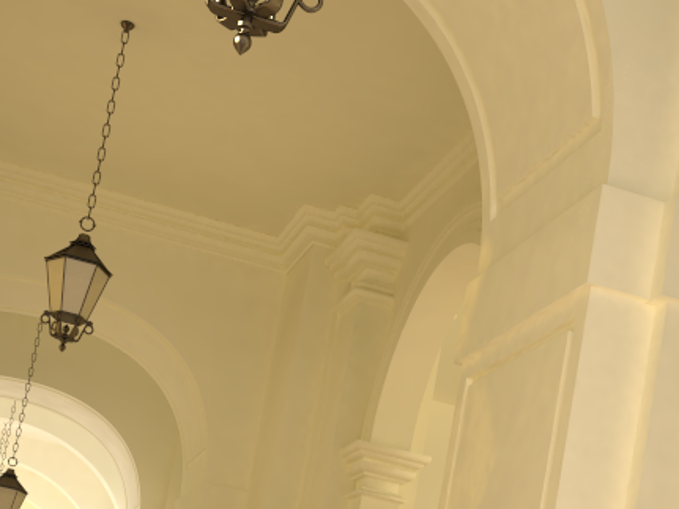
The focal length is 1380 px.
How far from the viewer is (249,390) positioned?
1416 cm

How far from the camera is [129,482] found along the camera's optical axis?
18.7 meters

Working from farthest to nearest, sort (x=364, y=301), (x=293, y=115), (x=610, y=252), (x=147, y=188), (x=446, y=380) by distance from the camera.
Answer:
(x=446, y=380) > (x=147, y=188) > (x=364, y=301) > (x=293, y=115) > (x=610, y=252)

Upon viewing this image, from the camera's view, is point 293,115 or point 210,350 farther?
point 210,350

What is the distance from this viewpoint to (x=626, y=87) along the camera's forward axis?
615cm

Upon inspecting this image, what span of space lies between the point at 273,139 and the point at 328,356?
2127mm

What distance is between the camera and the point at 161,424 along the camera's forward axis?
723 inches

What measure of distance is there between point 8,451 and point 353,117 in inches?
663

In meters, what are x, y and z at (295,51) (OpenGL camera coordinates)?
(-0.33, 1.45, -10.95)

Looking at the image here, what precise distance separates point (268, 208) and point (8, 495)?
4841 millimetres

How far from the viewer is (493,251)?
713 cm

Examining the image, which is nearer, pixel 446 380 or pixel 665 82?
pixel 665 82

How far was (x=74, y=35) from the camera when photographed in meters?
11.3

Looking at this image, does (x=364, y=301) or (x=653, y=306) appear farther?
(x=364, y=301)

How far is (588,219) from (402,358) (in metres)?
6.22

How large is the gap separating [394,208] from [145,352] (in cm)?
338

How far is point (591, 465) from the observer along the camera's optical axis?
18.4ft

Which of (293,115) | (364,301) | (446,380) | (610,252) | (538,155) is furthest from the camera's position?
(446,380)

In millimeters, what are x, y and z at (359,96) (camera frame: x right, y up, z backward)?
(156, 1181, -11438)

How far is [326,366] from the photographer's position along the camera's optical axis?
13217mm

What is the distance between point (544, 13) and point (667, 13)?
594 mm

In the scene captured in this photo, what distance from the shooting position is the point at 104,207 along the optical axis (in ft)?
46.5

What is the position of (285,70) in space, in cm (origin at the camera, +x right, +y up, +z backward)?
(-41, 136, -1124)
